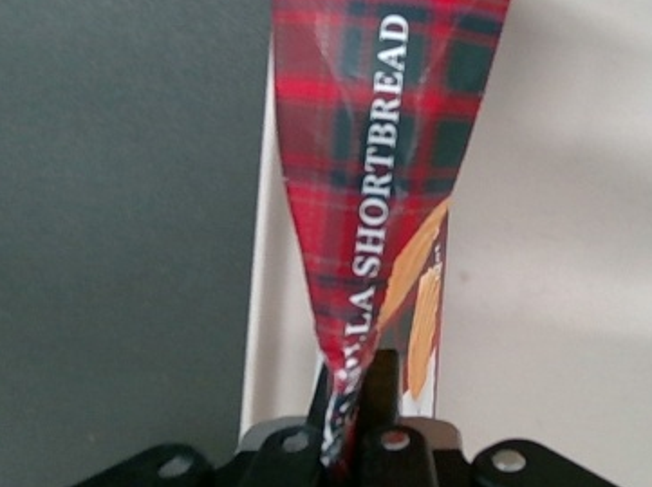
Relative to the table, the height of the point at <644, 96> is 0 mm.
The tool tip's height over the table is 75 mm.
